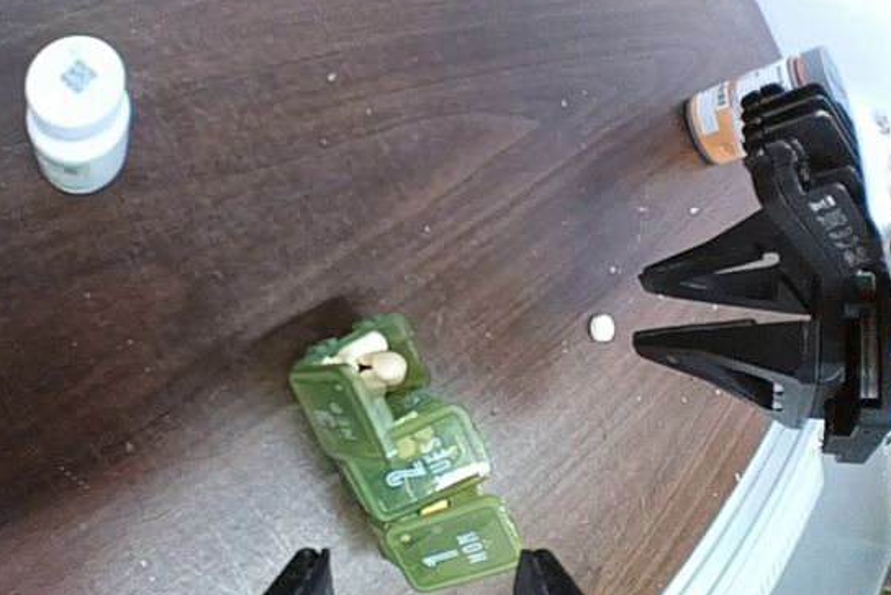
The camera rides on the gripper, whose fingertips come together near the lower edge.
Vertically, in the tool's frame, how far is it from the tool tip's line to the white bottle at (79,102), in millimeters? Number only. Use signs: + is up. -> +82
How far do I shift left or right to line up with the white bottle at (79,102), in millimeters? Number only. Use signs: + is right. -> -83
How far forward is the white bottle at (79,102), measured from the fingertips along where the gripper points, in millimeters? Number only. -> 55
